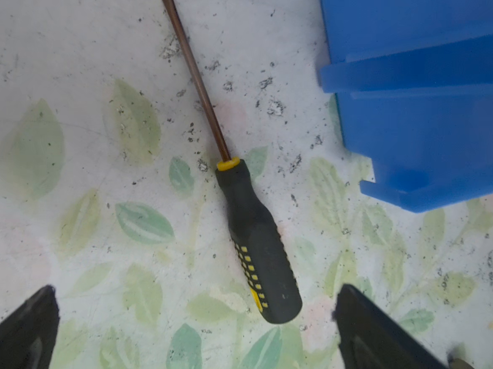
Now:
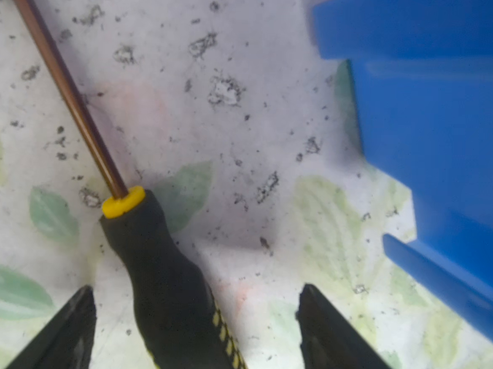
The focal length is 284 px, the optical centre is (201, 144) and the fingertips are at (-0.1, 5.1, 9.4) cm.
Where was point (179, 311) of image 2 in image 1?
[261, 223]
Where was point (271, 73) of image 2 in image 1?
[298, 99]
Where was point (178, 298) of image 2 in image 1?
[260, 216]
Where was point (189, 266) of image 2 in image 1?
[261, 203]
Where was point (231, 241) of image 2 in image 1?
[275, 196]
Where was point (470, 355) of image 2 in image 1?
[411, 282]
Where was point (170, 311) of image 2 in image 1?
[256, 223]
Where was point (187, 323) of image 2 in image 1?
[267, 229]
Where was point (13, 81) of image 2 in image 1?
[172, 97]
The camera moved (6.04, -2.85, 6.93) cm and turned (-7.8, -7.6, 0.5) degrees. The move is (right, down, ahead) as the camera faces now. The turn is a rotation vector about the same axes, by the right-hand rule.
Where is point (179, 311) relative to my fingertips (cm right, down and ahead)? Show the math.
In image 1: (261, 223)
Lens distortion: small
Without the rotation = (261, 223) rotated by (7.8, 7.6, -0.5) degrees = (300, 184)
Disparity in y = 184 - 311 = -127 px
Pixels from centre = 184 - 144 = 40 px
Depth = (focal length · move down - pixels from centre · move ahead) / disparity = (284 · (-2.85) - 40 · 6.93) / (-127) = (-809.4 - 277.2) / (-127) = -1086.6 / (-127) = 8.6 cm
Right of the camera ≈ -0.7 cm
Down from the camera ≈ 4.7 cm
From the fingertips = (right, down, depth) - fingertips = (-0.7, 4.7, 8.6) - (-0.1, 5.1, 9.4) = (-0.6, -0.4, -0.8) cm
If I closed now, would that point be between the fingertips? yes
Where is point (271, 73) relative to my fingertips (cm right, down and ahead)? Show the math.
In image 1: (298, 99)
Lens distortion: small
Without the rotation = (298, 99) rotated by (7.8, 7.6, -0.5) degrees = (346, 53)
Disparity in x = 346 - 271 = 75 px
Pixels from centre = 346 - 201 = 145 px
Depth = (focal length · move right - pixels from centre · move ahead) / disparity = (284 · 6.04 - 145 · 6.93) / 75 = (1715.36 - 1004.85) / 75 = 710.51 / 75 = 9.5 cm
Right of the camera ≈ 2.4 cm
Down from the camera ≈ -2.2 cm
From the fingertips = (right, down, depth) - fingertips = (2.4, -2.2, 9.5) - (-0.1, 5.1, 9.4) = (2.5, -7.3, 0.1) cm
If I closed now, would that point be between the fingertips? no
